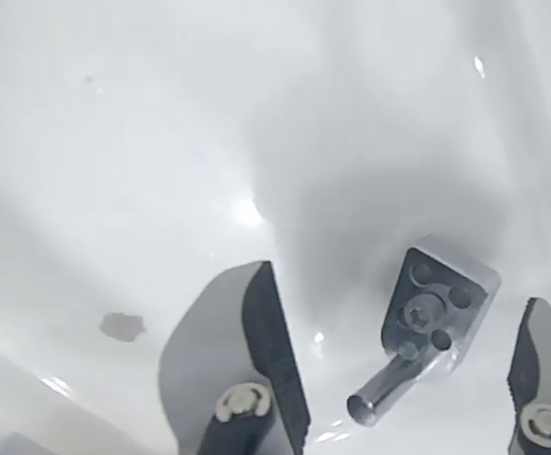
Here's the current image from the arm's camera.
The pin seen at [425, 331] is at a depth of twelve centimetres.
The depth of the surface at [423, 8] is ten centimetres.
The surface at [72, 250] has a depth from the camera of thirteen centimetres.
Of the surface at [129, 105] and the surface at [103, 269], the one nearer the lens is the surface at [129, 105].
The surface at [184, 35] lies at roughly ten centimetres from the camera.
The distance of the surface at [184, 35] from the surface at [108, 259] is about six centimetres.
